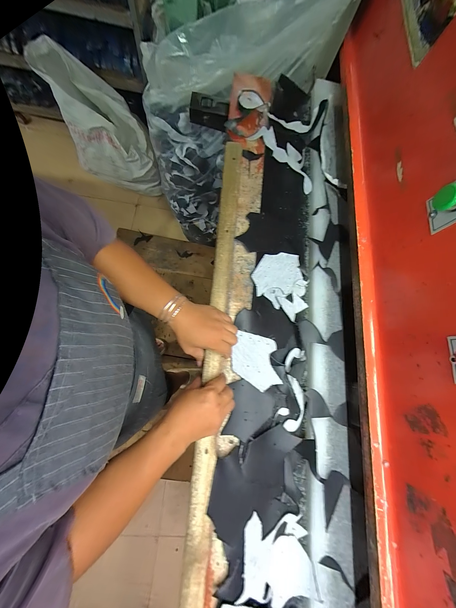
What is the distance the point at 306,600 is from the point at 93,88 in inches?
75.01

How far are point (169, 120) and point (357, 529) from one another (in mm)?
1187

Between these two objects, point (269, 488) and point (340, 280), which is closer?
point (269, 488)

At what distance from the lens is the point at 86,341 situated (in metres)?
0.206

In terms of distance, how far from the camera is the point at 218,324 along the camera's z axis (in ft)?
1.299

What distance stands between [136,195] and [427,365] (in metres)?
1.721

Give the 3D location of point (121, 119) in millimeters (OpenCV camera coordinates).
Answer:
(-564, -979, 1165)

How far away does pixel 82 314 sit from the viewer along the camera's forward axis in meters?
0.207

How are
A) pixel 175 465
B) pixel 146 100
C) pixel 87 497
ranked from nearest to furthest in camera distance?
pixel 87 497, pixel 146 100, pixel 175 465

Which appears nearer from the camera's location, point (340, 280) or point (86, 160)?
point (340, 280)

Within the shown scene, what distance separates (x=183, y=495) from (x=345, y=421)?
4.093 ft

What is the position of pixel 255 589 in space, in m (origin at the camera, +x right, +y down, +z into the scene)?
(0.047, 0.482, 0.371)

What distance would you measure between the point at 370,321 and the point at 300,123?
600 millimetres

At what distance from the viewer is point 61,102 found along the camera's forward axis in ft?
3.237

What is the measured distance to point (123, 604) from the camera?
1100 mm

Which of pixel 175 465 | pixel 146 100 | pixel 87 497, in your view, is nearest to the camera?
pixel 87 497

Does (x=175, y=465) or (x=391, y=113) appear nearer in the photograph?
(x=391, y=113)

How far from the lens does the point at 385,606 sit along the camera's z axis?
32.2 centimetres

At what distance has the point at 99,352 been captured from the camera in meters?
0.222

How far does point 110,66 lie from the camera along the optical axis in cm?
112.7

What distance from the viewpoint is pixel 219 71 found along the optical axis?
61.6 cm

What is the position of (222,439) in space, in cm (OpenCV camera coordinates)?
(-1.1, 25.9, 42.1)

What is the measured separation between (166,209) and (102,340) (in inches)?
59.79
